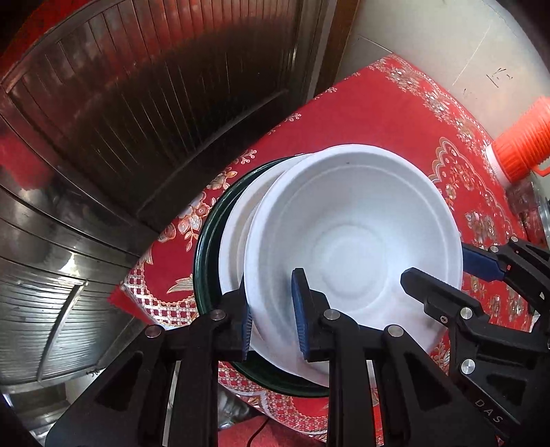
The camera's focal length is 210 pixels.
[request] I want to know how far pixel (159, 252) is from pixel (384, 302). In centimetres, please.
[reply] 21.0cm
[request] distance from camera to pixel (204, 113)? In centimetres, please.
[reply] 40.7cm
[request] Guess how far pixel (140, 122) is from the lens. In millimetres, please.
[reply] 288mm
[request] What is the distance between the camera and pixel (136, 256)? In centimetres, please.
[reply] 51.5cm
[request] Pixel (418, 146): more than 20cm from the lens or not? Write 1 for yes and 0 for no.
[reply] 1
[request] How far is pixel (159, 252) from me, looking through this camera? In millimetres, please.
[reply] 198mm
